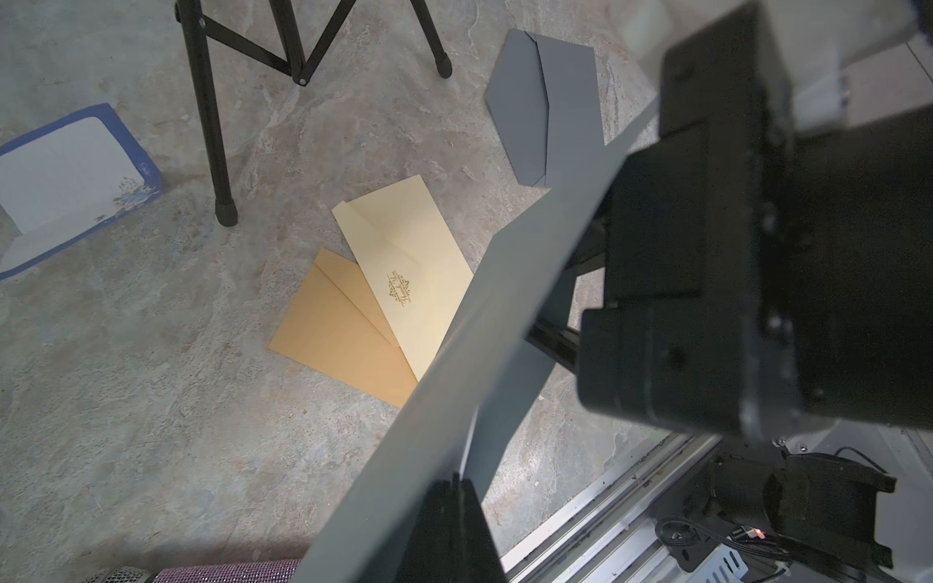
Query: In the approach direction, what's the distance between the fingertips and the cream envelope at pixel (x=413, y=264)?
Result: 27 cm along the approach axis.
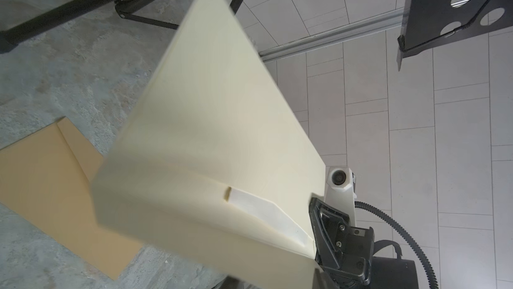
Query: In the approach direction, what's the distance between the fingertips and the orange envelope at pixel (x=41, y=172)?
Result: 17 cm along the approach axis.
